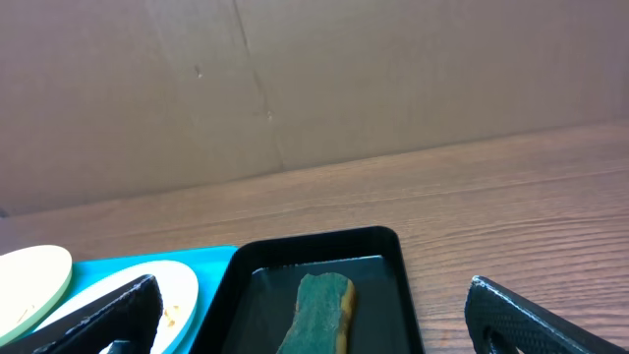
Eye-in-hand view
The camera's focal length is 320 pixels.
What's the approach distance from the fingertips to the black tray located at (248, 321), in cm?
About 15.8 cm
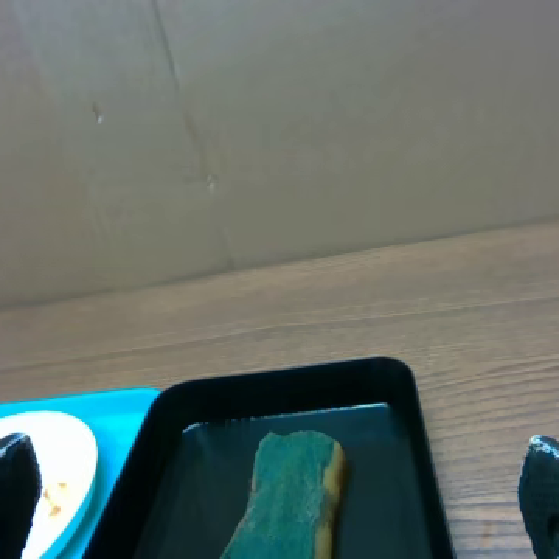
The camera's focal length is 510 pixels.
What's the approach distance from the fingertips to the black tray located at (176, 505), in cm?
About 16.0 cm
